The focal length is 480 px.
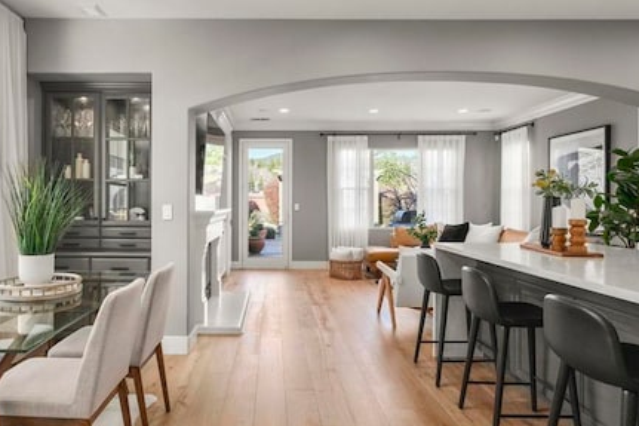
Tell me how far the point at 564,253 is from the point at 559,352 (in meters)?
1.24

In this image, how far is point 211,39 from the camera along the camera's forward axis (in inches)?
152

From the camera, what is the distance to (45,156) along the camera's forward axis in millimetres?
4035

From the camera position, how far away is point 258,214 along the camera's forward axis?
28.8 ft

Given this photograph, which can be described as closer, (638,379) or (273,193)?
(638,379)

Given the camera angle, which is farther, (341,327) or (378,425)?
(341,327)

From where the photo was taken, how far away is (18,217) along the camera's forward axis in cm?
236

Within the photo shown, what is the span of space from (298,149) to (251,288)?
9.95 feet

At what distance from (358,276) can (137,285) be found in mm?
5977

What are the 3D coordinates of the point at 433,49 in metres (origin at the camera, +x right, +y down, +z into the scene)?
(0.92, -1.34, 4.01)

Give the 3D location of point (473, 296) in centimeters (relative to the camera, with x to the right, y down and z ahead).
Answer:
(83, 45, 277)

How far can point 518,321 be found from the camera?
8.58ft

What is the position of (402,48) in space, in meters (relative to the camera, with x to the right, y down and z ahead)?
(0.67, -1.35, 4.00)

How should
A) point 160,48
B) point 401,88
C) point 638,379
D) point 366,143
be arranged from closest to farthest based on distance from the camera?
point 638,379, point 160,48, point 401,88, point 366,143

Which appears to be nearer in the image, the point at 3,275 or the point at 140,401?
the point at 140,401

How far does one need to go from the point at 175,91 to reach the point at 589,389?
11.2ft

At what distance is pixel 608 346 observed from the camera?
69.5 inches

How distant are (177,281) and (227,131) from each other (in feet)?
14.8

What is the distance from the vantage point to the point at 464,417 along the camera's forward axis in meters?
2.92

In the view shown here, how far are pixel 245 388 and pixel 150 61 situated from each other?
2636 millimetres

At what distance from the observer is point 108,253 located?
4052 millimetres

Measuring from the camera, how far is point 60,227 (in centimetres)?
245

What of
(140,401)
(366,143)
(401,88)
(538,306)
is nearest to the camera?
(140,401)
